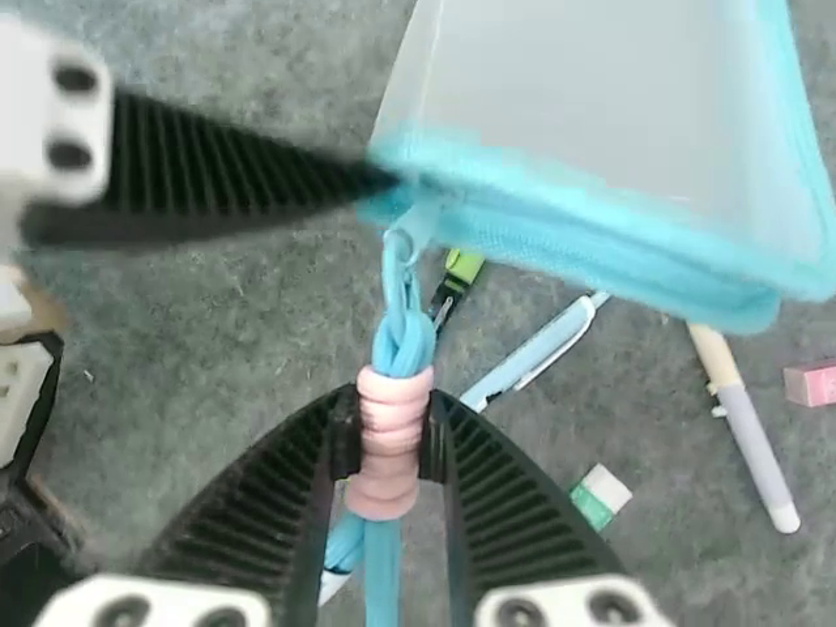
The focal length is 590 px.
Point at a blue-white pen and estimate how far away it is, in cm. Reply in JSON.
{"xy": [538, 350], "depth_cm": 25.8}
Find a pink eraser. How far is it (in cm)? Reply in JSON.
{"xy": [810, 382], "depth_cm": 26.1}
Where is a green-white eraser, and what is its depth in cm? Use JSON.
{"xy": [600, 494], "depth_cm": 25.4}
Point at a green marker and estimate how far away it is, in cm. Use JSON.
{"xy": [456, 273], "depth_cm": 24.9}
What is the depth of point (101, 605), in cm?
6.9
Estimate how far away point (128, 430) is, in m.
0.250
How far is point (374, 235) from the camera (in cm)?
25.2
